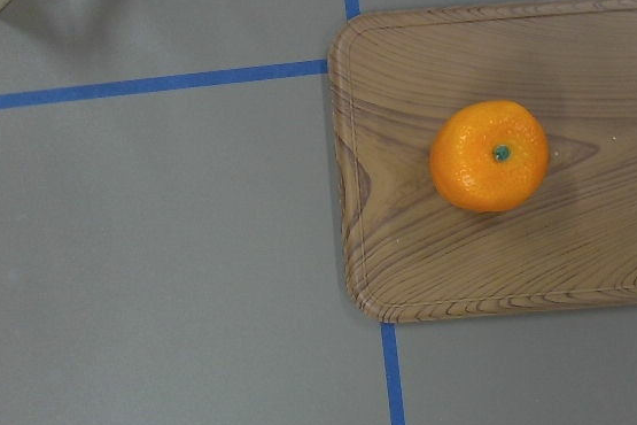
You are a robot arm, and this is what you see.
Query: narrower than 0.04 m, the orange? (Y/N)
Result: N.
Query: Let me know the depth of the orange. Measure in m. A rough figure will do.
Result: ~0.32 m.
